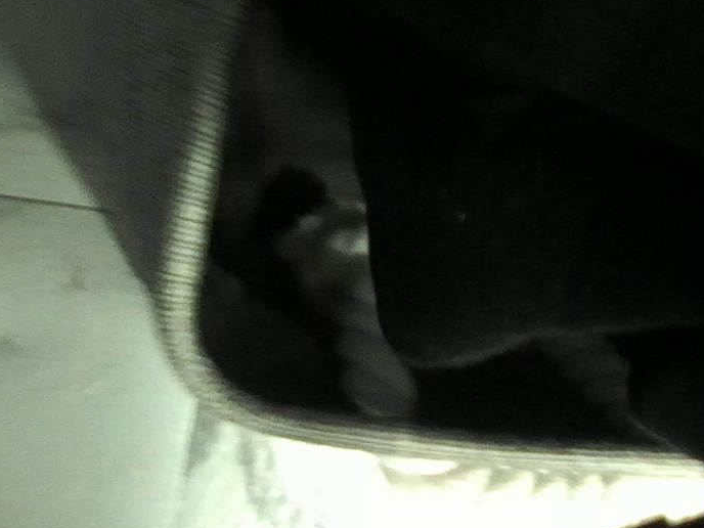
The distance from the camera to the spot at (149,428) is 13.9 in.
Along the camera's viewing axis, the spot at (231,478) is 14.2 in out.
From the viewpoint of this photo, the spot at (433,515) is 15.0 in away.
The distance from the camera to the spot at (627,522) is 15.7 in.
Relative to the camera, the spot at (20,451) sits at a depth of 13.6 in.
